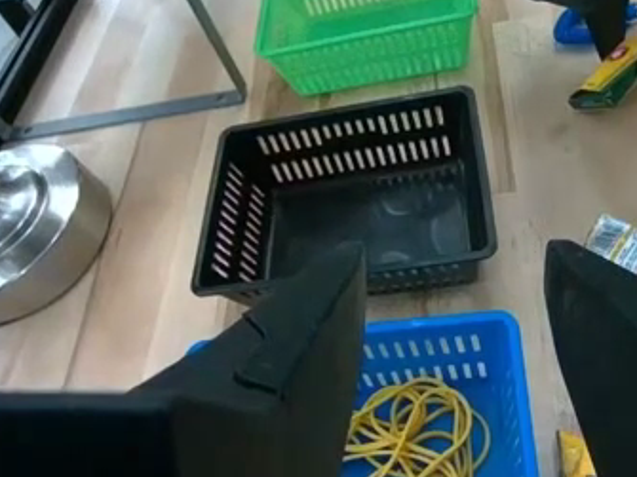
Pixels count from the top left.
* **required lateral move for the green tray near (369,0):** left
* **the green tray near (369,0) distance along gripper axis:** 16.2 inches
